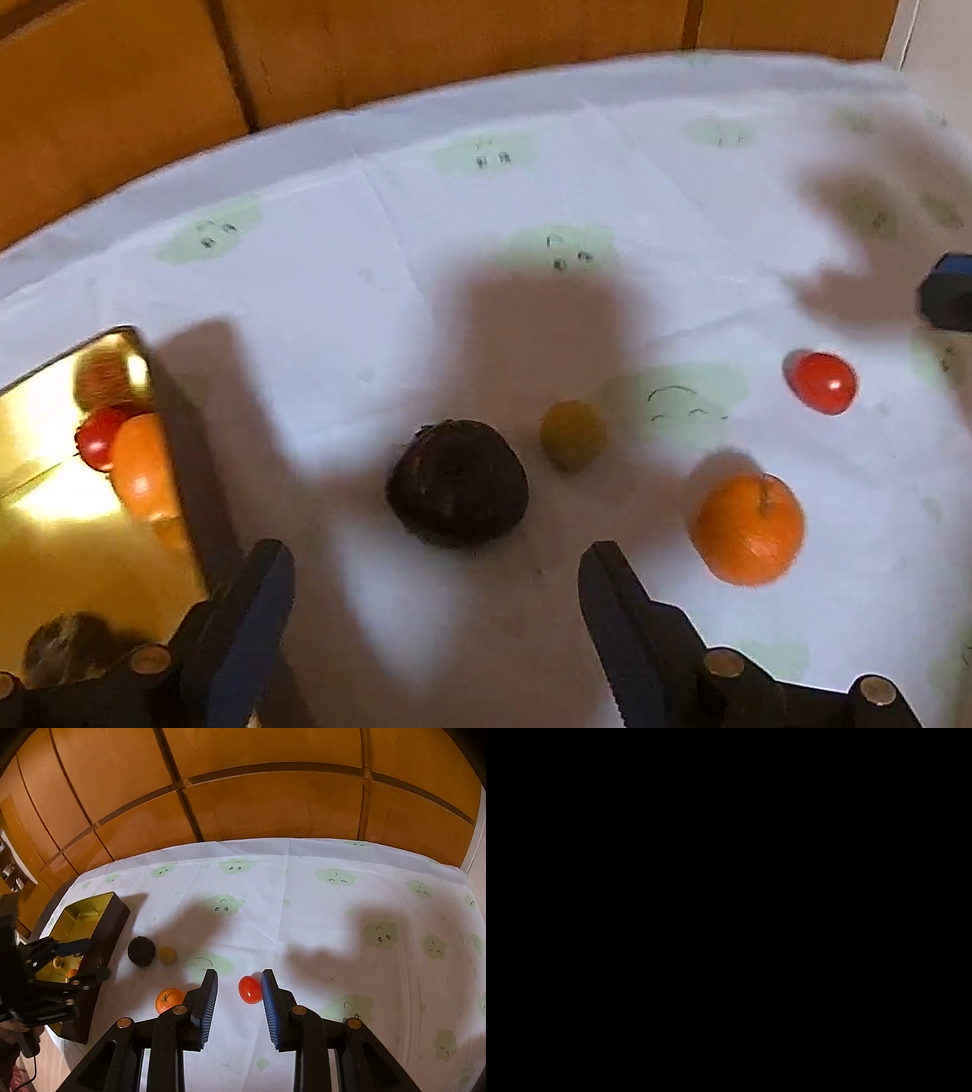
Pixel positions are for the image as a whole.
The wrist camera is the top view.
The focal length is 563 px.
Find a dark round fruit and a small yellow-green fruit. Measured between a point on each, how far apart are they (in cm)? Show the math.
Dark round fruit: at (458, 483), depth ≈ 18.0 cm
Small yellow-green fruit: at (572, 433), depth ≈ 19.6 cm
Gap in the image plane ≈ 4.4 cm
Depth gap = 19.6 − 18.0 = 1.6 cm
Total distance = √(gap in the image plane² + depth gap²) = √(4.4² + 1.6²) = 4.7 cm
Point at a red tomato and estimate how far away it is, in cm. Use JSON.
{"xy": [821, 382], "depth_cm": 20.0}
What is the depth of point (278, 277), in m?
0.270
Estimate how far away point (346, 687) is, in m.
0.165
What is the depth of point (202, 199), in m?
0.315
